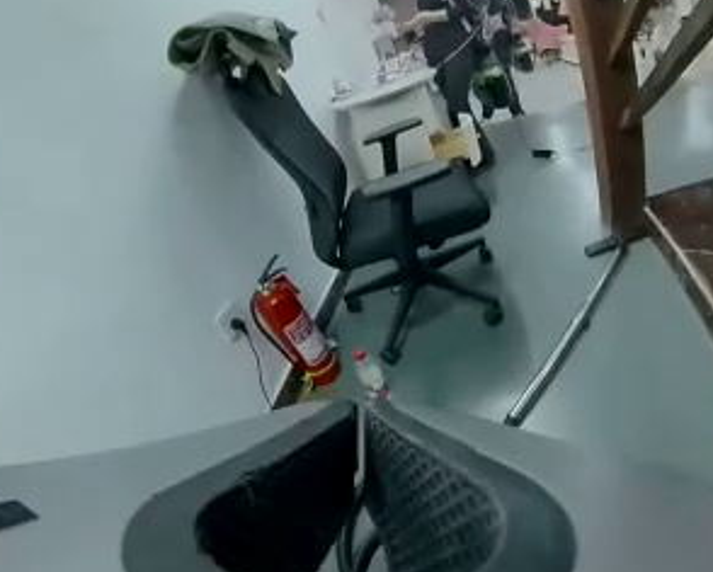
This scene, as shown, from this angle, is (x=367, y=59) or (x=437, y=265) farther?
(x=367, y=59)

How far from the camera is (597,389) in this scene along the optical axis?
937 mm

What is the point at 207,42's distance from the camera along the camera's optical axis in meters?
0.79

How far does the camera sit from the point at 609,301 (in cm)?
112.7

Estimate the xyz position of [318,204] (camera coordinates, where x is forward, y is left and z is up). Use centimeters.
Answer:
(108.4, 11.5, 24.4)

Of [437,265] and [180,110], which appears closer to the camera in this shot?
[180,110]

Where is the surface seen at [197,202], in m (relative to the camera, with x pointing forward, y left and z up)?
(1.064, 0.496, 0.249)

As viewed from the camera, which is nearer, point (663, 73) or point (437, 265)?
point (663, 73)

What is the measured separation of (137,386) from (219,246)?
19.51 inches

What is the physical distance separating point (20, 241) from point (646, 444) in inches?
59.23

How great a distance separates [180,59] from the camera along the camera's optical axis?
0.82 meters

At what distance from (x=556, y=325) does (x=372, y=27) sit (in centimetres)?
316.9

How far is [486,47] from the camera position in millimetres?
1869

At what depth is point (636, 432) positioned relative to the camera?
2.612 ft

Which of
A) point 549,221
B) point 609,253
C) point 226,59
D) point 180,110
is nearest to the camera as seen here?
point 226,59

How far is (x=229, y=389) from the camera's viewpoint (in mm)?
1109

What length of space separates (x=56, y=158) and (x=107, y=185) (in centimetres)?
14.4

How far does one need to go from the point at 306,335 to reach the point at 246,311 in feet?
0.72

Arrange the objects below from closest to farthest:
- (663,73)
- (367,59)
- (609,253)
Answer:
1. (663,73)
2. (609,253)
3. (367,59)

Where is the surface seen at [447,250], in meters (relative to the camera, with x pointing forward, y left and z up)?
(1.509, -0.382, 0.142)

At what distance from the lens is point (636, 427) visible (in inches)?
31.69

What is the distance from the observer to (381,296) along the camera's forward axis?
167.8 centimetres

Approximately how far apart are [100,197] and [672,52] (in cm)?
137.5
